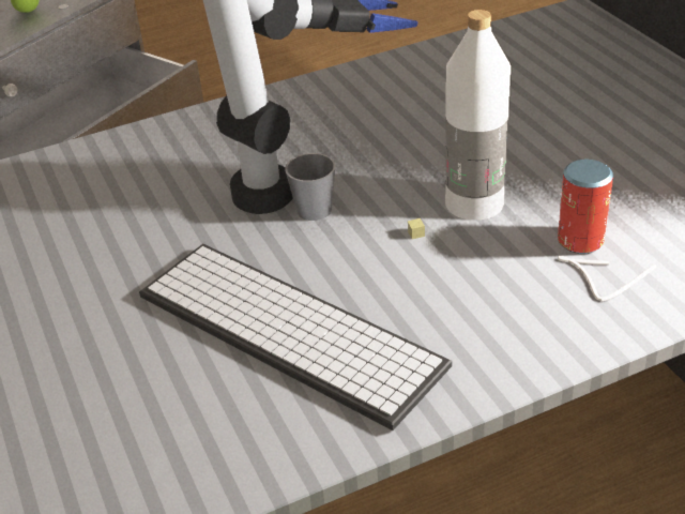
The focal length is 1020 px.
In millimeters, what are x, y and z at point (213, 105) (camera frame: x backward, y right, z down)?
(-1834, -232, -272)

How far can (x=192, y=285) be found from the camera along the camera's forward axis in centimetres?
142.1

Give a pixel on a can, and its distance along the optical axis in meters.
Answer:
(584, 206), 1.394 meters

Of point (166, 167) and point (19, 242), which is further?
point (166, 167)

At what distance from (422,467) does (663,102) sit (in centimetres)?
84.7

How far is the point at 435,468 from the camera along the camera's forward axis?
204.9 cm

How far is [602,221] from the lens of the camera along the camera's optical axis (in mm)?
1417

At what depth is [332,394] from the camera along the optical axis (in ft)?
4.11

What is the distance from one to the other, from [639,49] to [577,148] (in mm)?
362

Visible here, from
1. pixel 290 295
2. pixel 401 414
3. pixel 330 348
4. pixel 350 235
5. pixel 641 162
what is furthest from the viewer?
pixel 641 162

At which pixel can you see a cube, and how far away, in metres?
[415, 228], 1.488 metres

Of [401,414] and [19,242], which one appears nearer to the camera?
[401,414]

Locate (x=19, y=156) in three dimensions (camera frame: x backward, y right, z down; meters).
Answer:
(-1.739, -0.550, -0.171)

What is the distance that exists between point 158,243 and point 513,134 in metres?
0.61

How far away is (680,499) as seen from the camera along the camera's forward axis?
1956mm

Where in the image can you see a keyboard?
(300, 334)

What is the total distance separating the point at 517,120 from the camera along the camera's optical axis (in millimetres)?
1735

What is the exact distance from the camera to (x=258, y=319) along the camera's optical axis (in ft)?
4.46

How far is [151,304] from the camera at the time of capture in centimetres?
142.1

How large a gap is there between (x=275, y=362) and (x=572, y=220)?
460 mm
